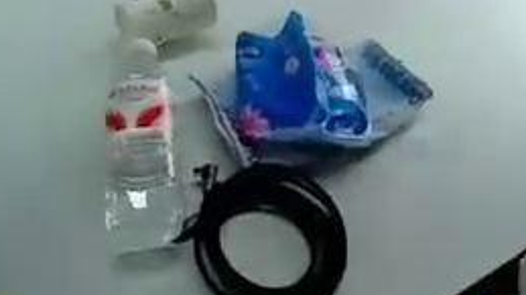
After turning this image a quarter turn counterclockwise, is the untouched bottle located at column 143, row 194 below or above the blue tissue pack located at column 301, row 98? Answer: below
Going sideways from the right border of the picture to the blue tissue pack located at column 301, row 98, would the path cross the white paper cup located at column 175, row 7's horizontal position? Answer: no
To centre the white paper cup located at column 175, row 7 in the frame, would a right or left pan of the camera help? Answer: left
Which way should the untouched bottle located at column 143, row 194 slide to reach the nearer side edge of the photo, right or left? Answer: left
